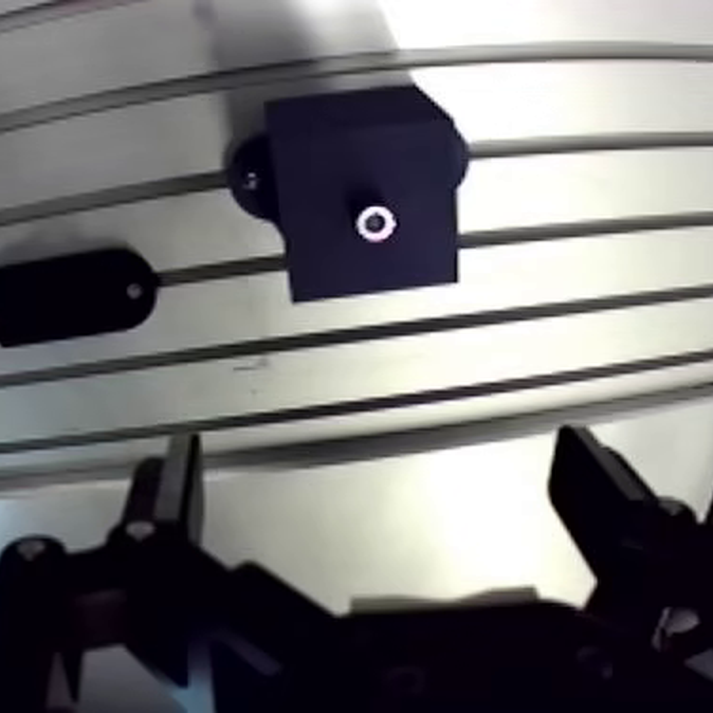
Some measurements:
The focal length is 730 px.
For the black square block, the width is 76 millimetres.
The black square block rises 76 millimetres from the table.
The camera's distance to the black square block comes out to 283 millimetres.
